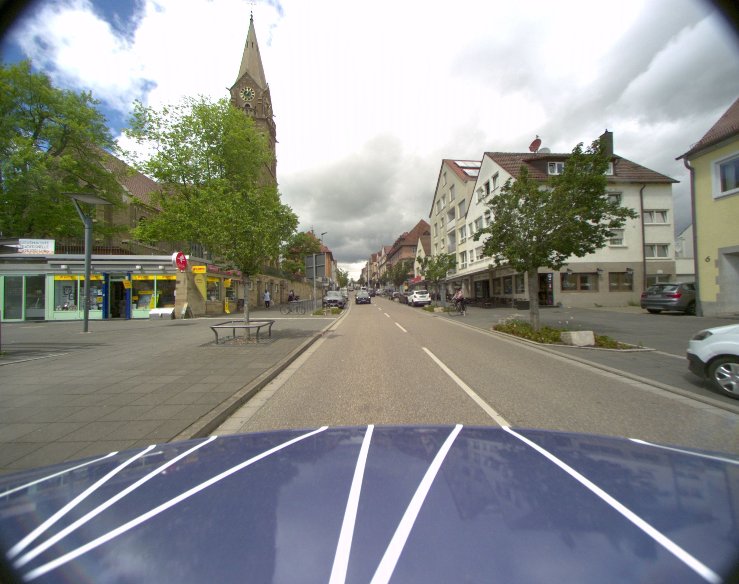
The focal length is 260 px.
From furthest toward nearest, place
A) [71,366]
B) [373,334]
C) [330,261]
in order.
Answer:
[330,261] → [373,334] → [71,366]

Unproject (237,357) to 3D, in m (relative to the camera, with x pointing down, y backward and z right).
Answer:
(1.64, -6.54, -3.29)

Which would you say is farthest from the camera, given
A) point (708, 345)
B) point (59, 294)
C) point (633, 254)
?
point (633, 254)

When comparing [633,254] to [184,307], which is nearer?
[184,307]

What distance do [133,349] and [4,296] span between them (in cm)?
1460

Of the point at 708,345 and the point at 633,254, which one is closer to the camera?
the point at 708,345

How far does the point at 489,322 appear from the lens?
42.8ft

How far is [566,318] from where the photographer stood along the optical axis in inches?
527

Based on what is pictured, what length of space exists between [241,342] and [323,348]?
9.21ft

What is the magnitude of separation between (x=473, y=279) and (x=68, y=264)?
29.4 m

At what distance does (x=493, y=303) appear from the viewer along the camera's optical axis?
22.4m

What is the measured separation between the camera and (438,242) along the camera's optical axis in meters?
35.5

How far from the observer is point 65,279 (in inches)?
575

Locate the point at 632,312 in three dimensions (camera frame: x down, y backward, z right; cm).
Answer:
(120, -1492, 1515)

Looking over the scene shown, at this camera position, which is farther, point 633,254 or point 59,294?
point 633,254

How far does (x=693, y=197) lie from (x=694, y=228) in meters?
1.39

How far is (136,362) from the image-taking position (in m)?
6.02

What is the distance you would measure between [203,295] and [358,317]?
9.62 metres

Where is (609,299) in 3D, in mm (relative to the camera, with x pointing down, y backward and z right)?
(507, -17895, 16591)

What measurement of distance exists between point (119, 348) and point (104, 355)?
1.21 metres

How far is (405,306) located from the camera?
27.3 metres

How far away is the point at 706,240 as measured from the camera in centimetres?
1117

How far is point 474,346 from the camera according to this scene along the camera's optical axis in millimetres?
7673
